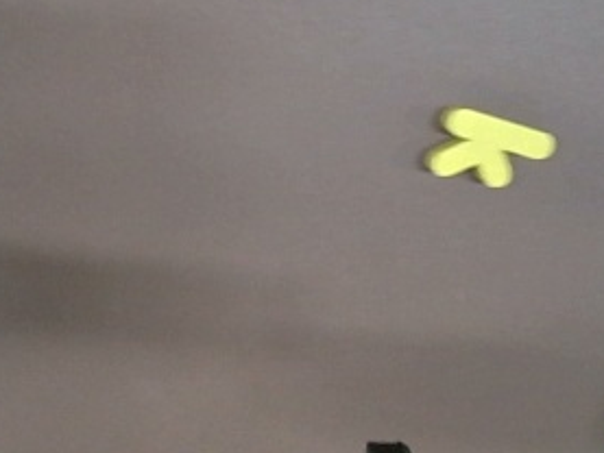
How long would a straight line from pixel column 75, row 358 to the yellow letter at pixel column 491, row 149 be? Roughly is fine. 15 centimeters
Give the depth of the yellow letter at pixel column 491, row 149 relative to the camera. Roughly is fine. 26 centimeters
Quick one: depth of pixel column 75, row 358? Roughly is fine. 27 centimeters
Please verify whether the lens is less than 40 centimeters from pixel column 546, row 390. Yes
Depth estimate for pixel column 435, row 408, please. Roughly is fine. 30 centimeters
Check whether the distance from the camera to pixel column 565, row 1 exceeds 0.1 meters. Yes
